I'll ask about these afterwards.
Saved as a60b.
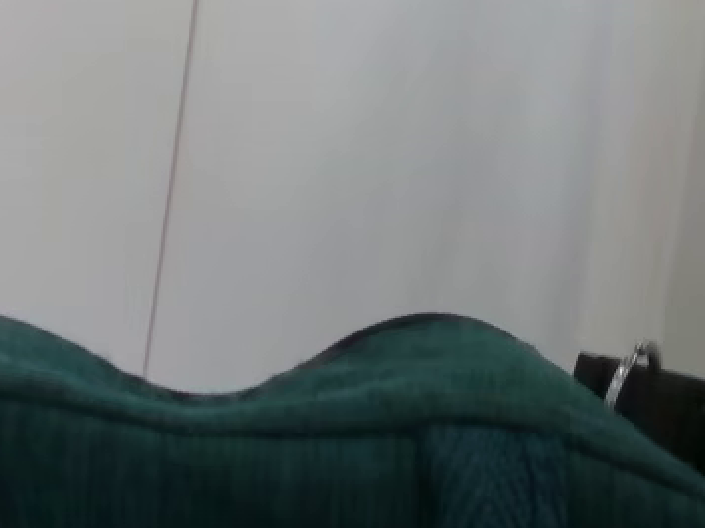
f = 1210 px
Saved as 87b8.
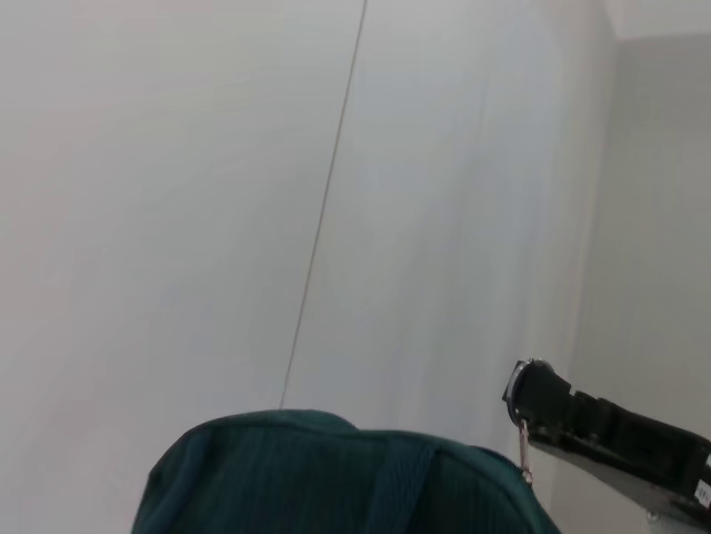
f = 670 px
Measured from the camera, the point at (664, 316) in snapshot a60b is 160 centimetres away.
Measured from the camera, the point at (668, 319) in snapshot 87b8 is 153 centimetres away.
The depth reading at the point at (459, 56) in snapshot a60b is 97 centimetres.
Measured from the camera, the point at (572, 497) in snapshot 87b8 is 153 centimetres away.
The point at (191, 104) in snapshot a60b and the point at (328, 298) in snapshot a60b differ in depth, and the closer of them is the point at (191, 104) in snapshot a60b.
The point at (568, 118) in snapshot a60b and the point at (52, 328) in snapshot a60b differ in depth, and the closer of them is the point at (52, 328) in snapshot a60b.
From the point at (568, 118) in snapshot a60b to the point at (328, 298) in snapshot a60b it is 47 centimetres.
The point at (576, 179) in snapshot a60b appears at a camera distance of 123 centimetres.
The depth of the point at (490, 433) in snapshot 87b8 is 118 centimetres.
